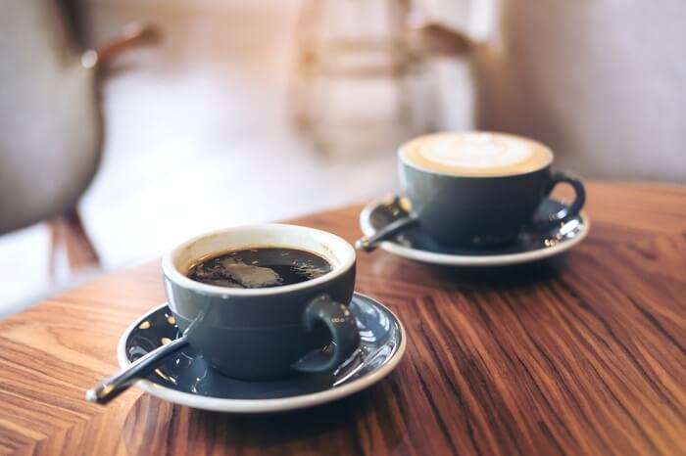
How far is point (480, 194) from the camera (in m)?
0.587
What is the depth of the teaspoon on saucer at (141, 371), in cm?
36.0
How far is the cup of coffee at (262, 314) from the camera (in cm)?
38.1
